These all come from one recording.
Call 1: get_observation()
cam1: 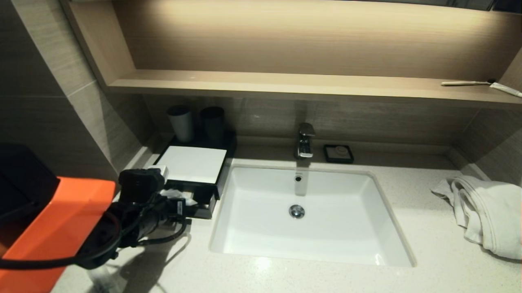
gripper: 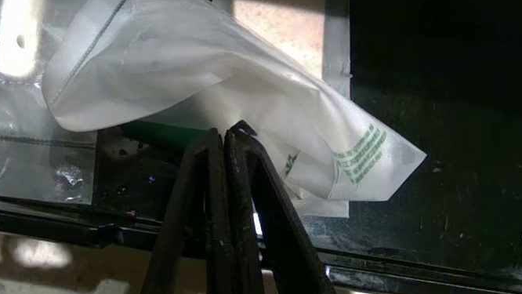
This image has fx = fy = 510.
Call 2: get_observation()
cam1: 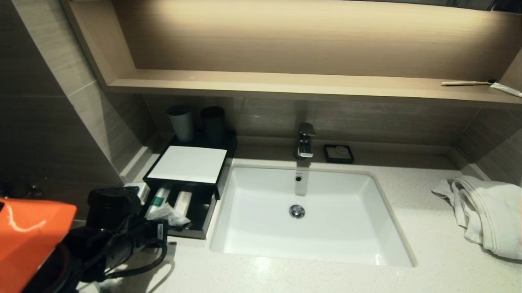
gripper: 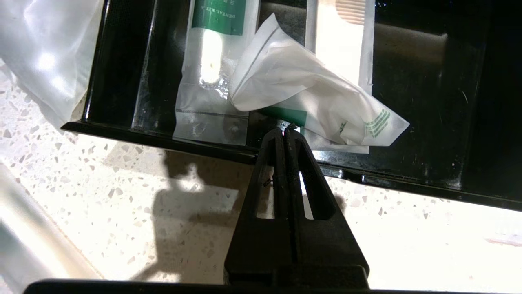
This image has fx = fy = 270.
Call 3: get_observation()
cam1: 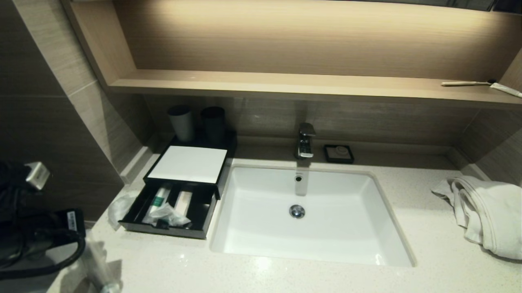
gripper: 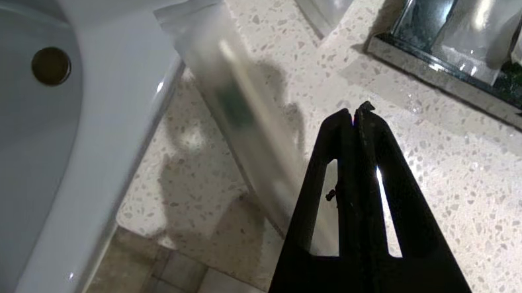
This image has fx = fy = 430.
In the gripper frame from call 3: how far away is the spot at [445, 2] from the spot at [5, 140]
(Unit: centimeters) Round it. About 97cm.
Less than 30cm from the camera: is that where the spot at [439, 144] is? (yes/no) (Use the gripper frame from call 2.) Yes.
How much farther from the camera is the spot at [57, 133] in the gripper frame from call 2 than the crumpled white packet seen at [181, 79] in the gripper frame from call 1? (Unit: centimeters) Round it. 4cm.
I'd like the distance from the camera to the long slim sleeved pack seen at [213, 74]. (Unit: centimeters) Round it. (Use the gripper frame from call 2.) About 14cm.
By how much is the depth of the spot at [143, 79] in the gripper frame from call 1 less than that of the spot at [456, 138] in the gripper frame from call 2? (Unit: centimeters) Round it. 3cm.
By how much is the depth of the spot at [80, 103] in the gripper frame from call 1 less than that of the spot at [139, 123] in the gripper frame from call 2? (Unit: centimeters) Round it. 3cm.
